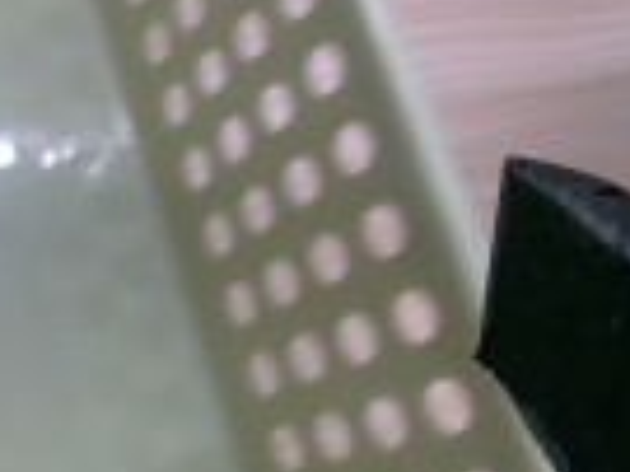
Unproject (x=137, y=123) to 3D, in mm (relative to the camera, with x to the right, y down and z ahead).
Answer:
(-41, -26, 231)

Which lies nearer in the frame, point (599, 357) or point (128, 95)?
point (599, 357)

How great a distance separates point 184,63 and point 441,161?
69 mm

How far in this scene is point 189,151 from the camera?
217mm

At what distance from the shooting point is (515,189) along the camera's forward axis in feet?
0.334

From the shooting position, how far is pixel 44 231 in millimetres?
217

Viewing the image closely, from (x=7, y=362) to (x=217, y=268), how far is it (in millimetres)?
48

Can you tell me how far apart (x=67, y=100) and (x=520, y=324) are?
0.502 feet

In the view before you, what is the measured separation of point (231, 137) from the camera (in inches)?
8.04

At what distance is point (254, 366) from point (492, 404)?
2.42 inches

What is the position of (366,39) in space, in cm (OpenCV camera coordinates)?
(0.8, -3.3, 17.1)

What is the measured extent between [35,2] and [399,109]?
107 mm

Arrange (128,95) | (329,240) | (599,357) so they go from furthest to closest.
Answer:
(128,95), (329,240), (599,357)

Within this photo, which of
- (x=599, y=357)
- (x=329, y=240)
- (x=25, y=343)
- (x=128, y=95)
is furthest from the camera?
(x=128, y=95)

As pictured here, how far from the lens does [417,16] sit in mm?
300

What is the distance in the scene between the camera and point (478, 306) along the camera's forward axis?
0.163m

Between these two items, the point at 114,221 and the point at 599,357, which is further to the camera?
the point at 114,221

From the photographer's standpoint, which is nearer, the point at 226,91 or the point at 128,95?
the point at 226,91

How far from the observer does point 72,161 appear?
0.225 meters

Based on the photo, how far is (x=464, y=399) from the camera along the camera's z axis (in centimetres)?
16.9

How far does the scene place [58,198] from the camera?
0.221 metres

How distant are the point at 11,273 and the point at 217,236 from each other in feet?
0.146

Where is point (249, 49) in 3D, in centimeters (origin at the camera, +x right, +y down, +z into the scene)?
(-1.3, -3.6, 19.5)
